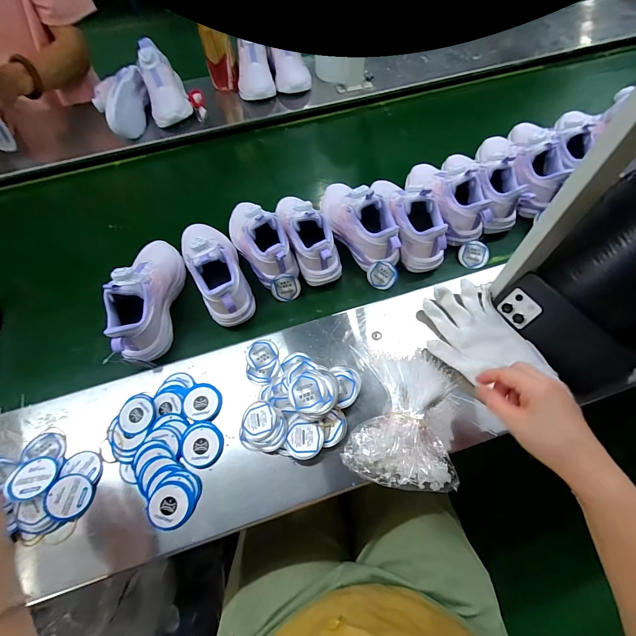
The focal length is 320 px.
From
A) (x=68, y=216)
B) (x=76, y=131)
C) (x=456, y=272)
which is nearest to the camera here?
(x=456, y=272)

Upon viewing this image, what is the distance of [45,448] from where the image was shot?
1.357 feet

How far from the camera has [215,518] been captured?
38.3 cm

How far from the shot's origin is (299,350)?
18.92 inches

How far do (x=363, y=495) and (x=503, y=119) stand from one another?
827mm

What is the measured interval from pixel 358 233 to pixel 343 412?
0.926 ft

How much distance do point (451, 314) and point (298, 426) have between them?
28.0 cm

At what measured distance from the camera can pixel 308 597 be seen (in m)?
0.41

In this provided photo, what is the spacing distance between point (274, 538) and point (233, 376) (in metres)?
0.26

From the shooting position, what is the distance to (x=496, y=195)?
0.55 metres

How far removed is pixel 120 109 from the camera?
661mm

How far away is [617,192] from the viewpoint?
1.227 ft

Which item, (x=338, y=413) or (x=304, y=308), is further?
(x=304, y=308)

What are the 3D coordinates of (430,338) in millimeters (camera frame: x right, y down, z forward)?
(167, 30, 478)

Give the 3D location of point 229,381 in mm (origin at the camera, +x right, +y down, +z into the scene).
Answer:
(-125, 91, 459)

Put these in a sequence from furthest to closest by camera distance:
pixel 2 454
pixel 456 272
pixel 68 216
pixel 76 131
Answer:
1. pixel 76 131
2. pixel 68 216
3. pixel 456 272
4. pixel 2 454

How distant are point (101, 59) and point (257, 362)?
93.6 cm

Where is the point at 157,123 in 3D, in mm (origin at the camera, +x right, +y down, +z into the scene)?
(-356, -432, 715)

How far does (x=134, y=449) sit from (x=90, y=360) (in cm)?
17.7

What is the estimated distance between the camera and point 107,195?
0.79 metres

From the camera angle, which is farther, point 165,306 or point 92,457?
point 165,306

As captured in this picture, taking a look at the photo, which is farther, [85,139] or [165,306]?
[85,139]

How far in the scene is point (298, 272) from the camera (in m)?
0.56
